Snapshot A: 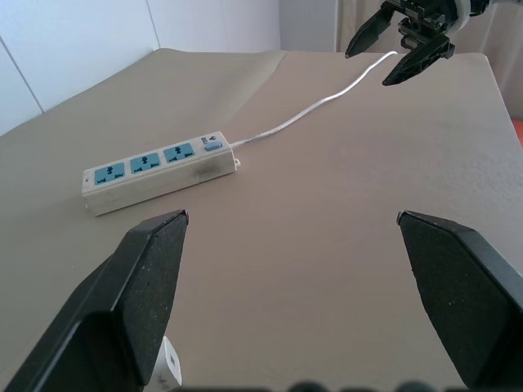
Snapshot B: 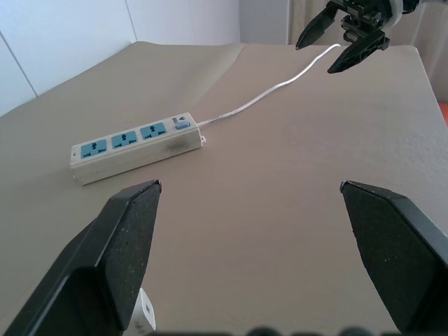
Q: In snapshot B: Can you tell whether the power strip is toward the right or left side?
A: Left.
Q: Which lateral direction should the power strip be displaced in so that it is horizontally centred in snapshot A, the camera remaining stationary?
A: Right.
